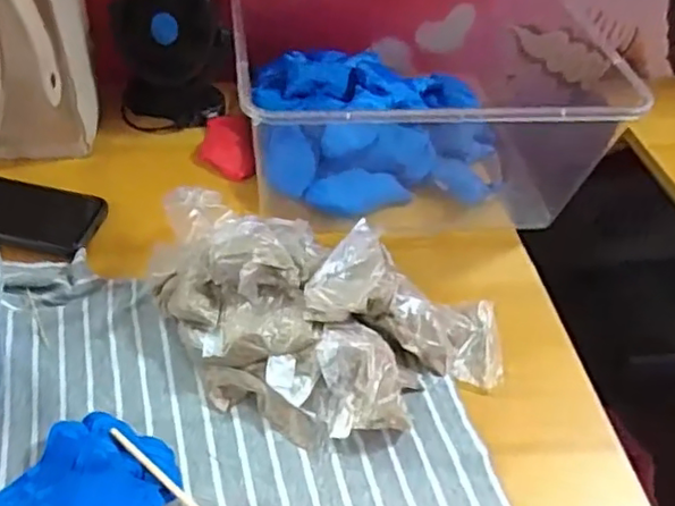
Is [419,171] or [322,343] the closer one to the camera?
[322,343]

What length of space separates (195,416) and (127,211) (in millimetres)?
229

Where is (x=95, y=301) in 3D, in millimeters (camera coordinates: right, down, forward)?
(-192, 38, 515)

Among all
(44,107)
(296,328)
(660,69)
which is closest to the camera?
(296,328)

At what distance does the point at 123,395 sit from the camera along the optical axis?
1.513 ft

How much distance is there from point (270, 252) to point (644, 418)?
1079mm

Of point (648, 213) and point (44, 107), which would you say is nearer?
point (44, 107)

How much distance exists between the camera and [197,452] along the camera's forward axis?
0.44m

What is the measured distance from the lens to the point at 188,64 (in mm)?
665

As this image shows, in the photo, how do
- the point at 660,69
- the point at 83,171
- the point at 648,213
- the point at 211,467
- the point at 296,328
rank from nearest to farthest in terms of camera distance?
the point at 211,467 → the point at 296,328 → the point at 83,171 → the point at 660,69 → the point at 648,213

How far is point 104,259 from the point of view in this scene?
0.55 m

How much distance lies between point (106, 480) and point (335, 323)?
0.19 metres

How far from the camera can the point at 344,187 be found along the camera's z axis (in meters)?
0.62

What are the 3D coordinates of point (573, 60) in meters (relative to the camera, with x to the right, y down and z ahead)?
(0.273, -0.227, 0.877)

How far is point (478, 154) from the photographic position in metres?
0.70

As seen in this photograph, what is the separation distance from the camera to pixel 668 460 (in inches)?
51.14

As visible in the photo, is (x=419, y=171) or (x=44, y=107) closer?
(x=44, y=107)

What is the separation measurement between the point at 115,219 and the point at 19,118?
4.77 inches

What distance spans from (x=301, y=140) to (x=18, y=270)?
27.3 centimetres

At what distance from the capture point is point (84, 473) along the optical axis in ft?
1.33

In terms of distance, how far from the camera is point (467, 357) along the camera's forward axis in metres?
0.53

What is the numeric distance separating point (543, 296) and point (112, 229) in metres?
0.37

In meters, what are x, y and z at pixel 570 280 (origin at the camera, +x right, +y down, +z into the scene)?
(0.394, 0.051, 1.258)
